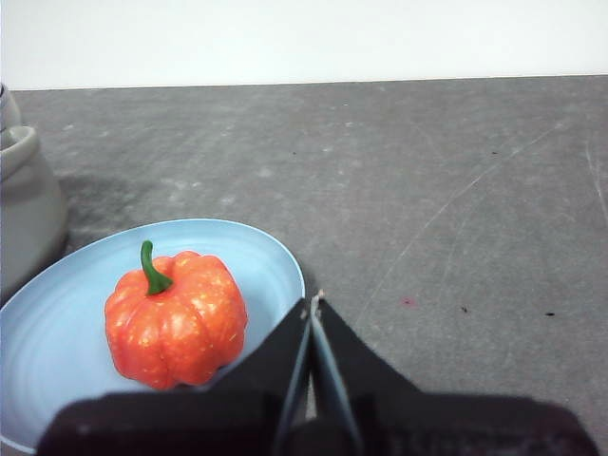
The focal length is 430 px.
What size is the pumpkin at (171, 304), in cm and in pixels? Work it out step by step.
True span ≈ 7.9 cm
Opposite edges: (161, 256), (190, 385)
Apparent span = √((190 - 161)² + (385 - 256)²) = 132 px
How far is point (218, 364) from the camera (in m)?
0.238
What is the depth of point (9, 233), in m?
0.287
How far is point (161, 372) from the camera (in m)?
0.222
